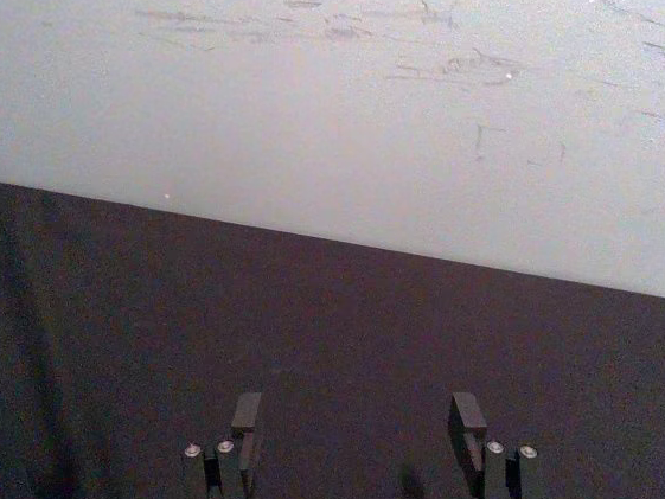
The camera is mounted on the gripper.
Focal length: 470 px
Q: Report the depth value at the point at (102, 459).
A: 22.3 cm
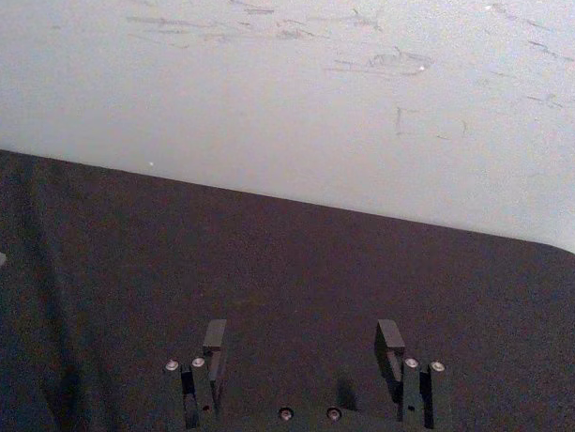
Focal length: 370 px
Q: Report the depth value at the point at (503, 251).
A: 35.7 cm
